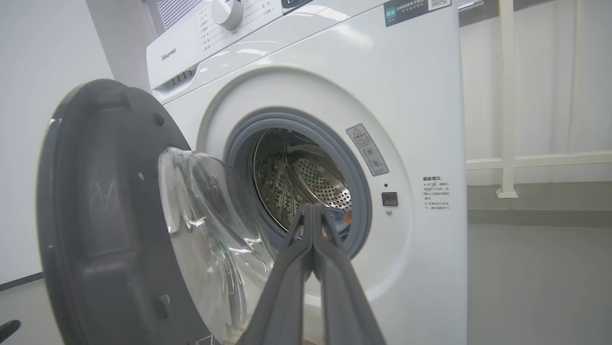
[INFO] the printed notice near (436,188) depth estimate: 29.2 cm.
[INFO] depth reading for the white railing: 88.0 cm.
[INFO] length estimate for the printed notice near (436,188): 4.6 cm.
